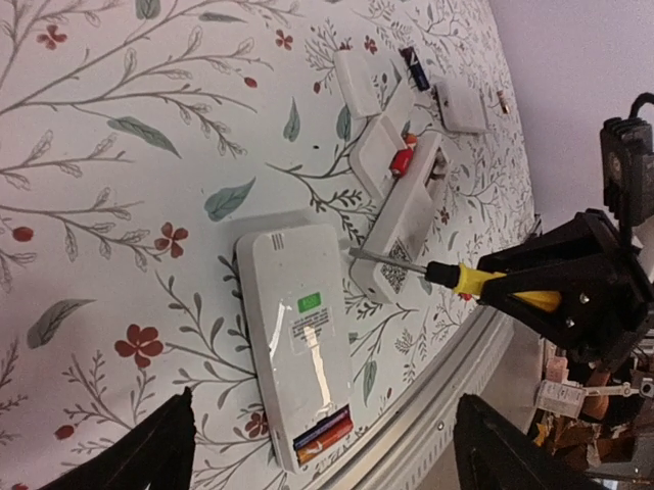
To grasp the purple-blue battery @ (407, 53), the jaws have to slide right.
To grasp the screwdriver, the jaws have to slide right.
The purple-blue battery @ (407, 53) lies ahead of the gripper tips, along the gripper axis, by 26.1 centimeters.
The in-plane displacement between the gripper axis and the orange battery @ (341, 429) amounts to 1.0 centimeters to the right and 9.4 centimeters down.
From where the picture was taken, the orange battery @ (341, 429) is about 18.7 centimeters away.
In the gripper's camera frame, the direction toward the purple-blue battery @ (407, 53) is up.
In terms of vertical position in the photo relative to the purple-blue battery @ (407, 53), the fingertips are further down.
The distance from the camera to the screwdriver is 19.4 centimeters.
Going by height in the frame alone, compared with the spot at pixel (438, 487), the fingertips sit higher.
